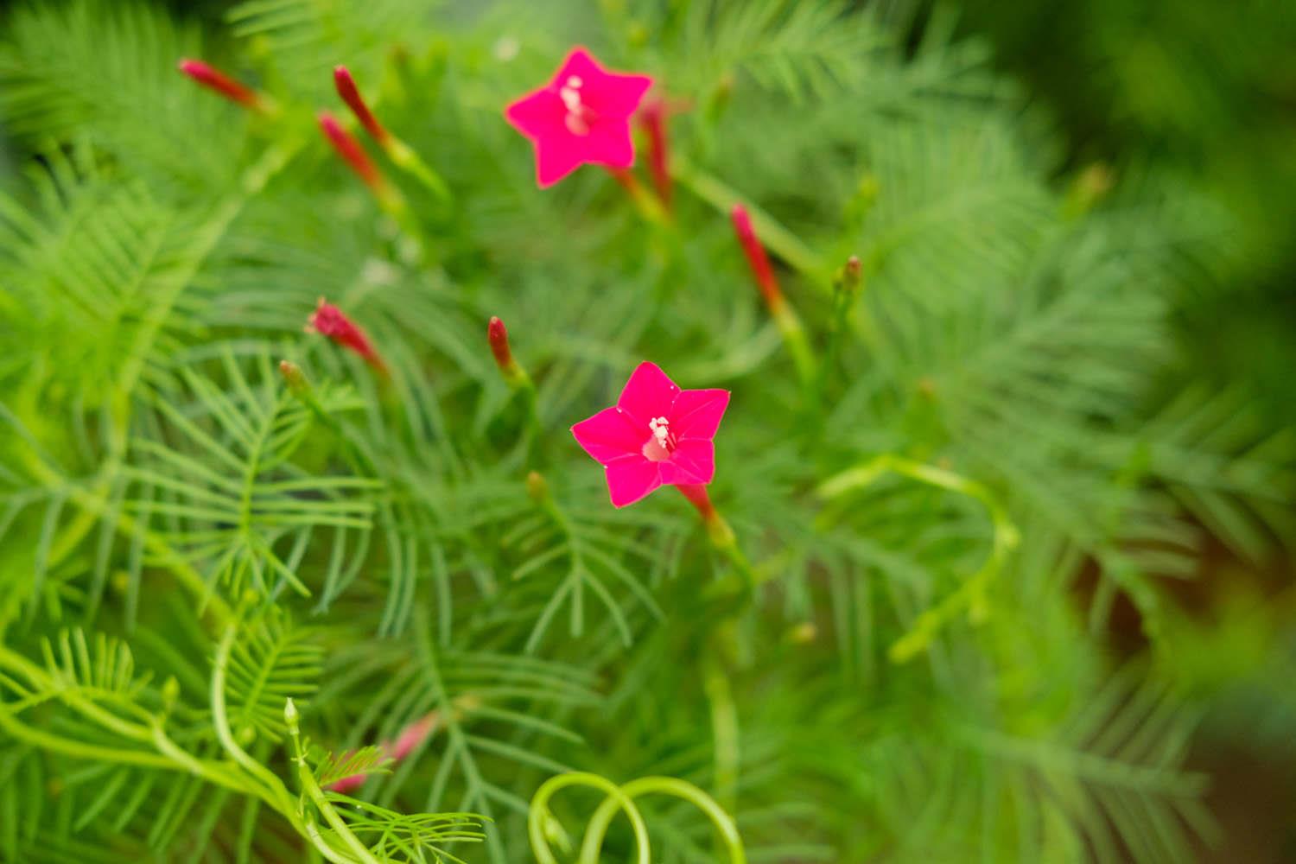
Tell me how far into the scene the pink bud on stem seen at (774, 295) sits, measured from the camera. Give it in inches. roughly 9.0 inches
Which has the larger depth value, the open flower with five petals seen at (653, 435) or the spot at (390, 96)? the spot at (390, 96)
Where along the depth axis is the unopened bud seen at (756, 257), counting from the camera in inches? roughly 8.8 inches
